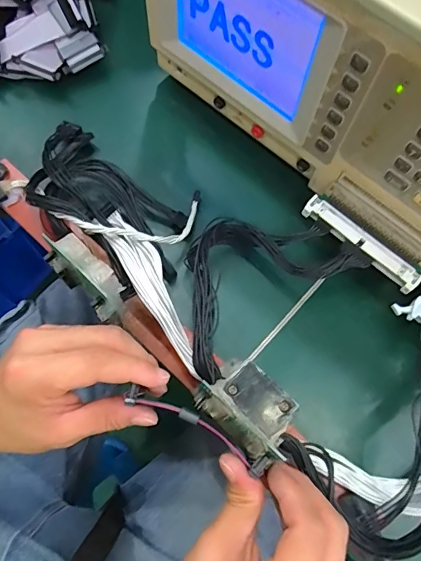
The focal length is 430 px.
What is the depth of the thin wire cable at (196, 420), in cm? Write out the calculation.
Endpoints: (129, 391), (267, 469)
True span ≈ 9.6 cm
Apparent span = sqrt((267 - 129)^2 + (469 - 391)^2) = 159 px
Depth = focal length * true span / apparent span = 430 * 9.6 / 159 = 26.0 cm
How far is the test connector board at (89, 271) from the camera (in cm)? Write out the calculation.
Endpoints: (46, 236), (109, 319)
True span ≈ 7.0 cm
Apparent span = sqrt((109 - 46)^2 + (319 - 236)^2) = 104 px
Depth = focal length * true span / apparent span = 430 * 7.0 / 104 = 28.9 cm
